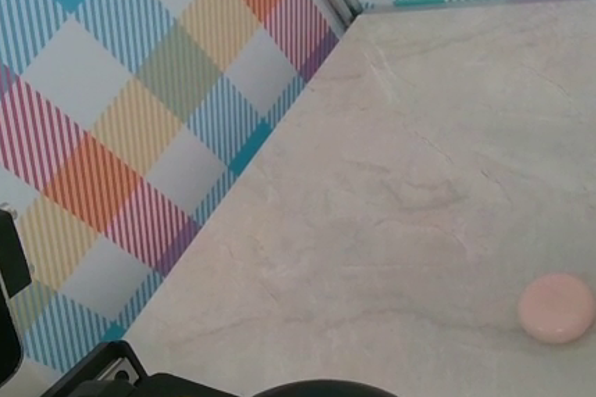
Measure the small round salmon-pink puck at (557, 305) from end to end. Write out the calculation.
True size ≈ 4.8 cm
Edge pixels: (557, 274), (557, 343)
Size in pixels = 343 - 274 = 69 px
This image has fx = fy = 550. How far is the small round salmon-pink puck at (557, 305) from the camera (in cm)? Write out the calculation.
Depth = focal length · true size / size in pixels = 550 · 4.8 / 69 = 38.3 cm
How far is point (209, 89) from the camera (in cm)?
71.1
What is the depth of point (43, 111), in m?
0.60
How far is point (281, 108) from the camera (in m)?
0.79
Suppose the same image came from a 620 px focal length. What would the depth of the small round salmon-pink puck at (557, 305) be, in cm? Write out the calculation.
Depth = focal length · true size / size in pixels = 620 · 4.8 / 69 = 43.1 cm
